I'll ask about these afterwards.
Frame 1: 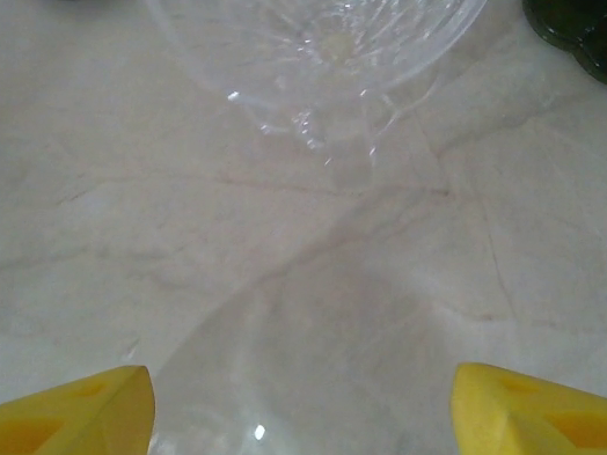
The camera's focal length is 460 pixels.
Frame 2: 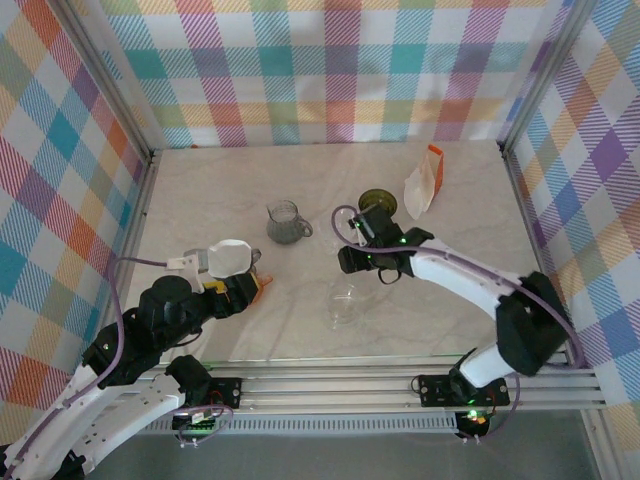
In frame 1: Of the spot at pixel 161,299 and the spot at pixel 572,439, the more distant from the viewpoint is the spot at pixel 161,299.
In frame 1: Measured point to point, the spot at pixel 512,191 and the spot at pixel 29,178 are 22.8 cm apart.
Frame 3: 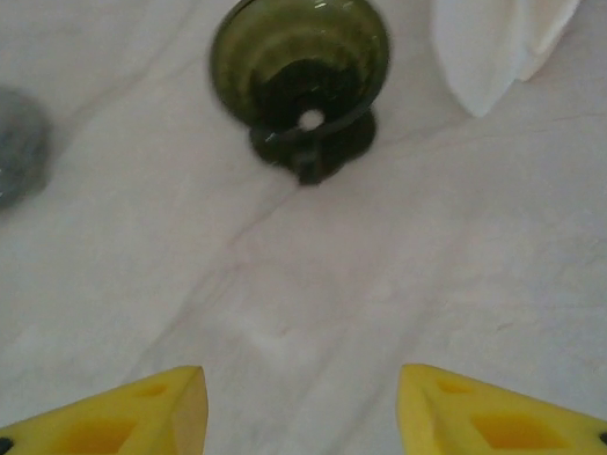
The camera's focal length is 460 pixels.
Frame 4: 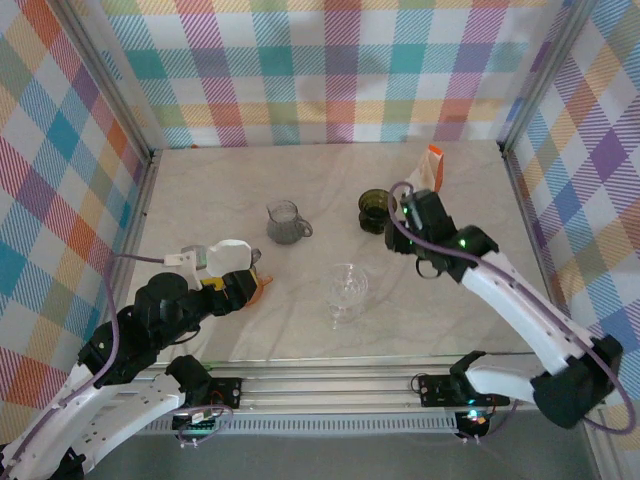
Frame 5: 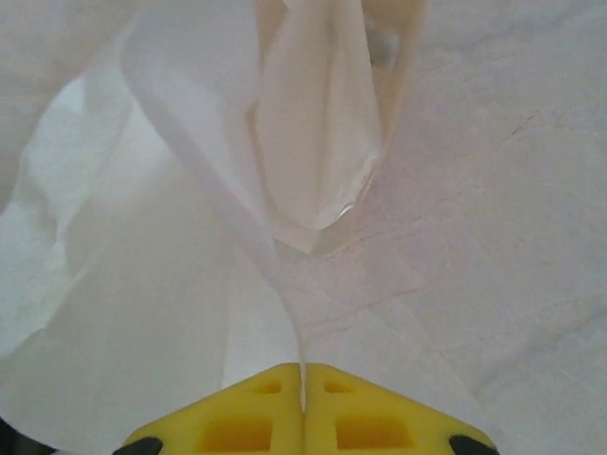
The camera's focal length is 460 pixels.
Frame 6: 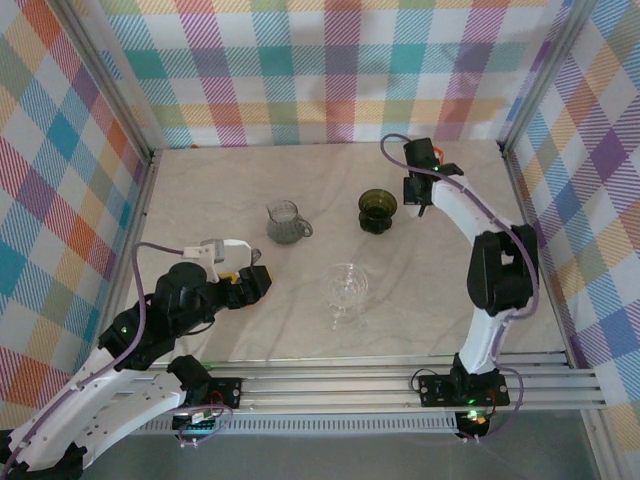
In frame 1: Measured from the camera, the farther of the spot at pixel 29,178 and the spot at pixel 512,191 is the spot at pixel 29,178.
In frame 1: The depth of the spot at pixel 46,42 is 22.8 cm.
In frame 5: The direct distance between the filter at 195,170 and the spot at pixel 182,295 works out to 5.8 cm.
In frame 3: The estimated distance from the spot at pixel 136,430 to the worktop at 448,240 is 26.5 cm.
